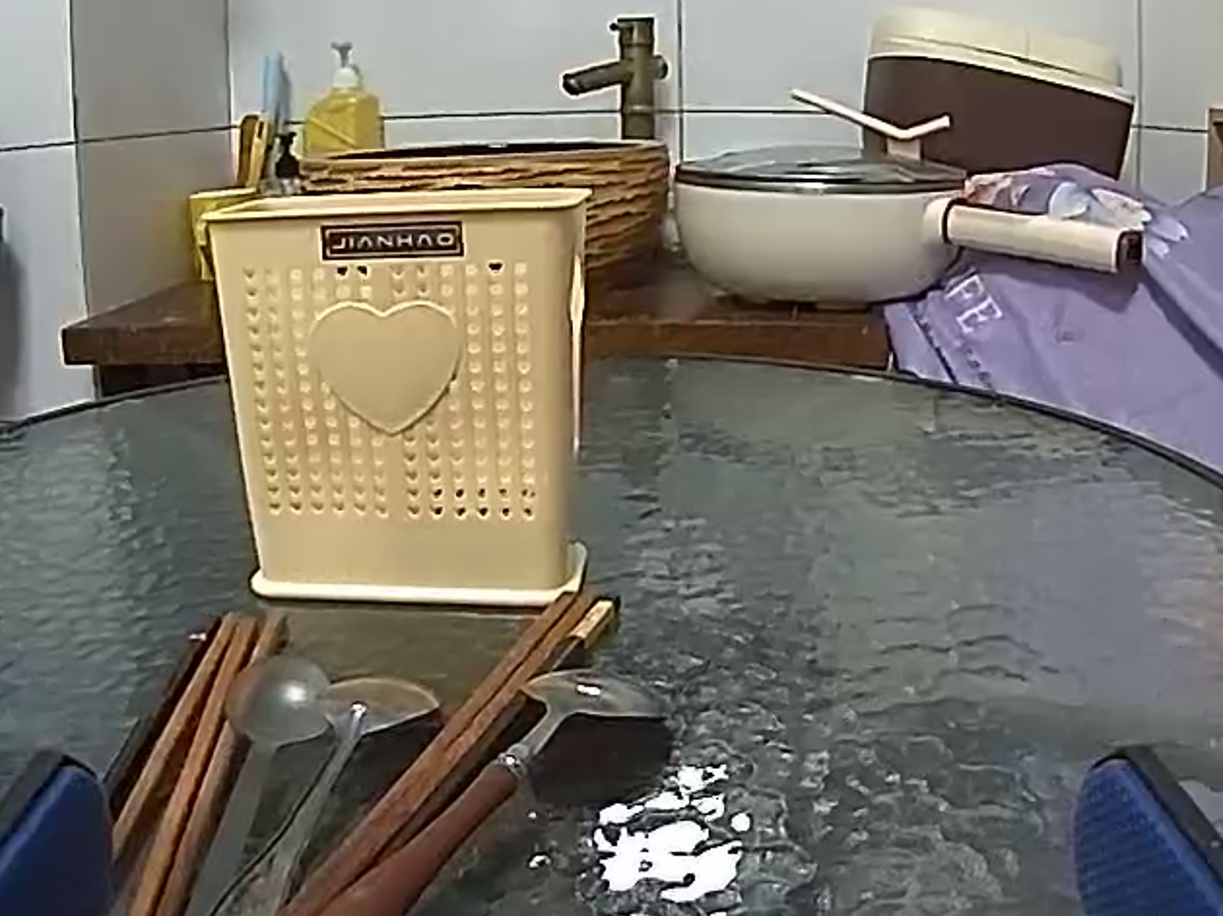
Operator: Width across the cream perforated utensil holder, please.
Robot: Around 134 millimeters, I'd say.
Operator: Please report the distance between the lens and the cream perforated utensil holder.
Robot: Estimated at 446 millimeters.
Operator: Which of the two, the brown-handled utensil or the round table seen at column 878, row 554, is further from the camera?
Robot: Probably the round table.
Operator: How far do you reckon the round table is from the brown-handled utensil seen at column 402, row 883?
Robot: approx 300 millimeters
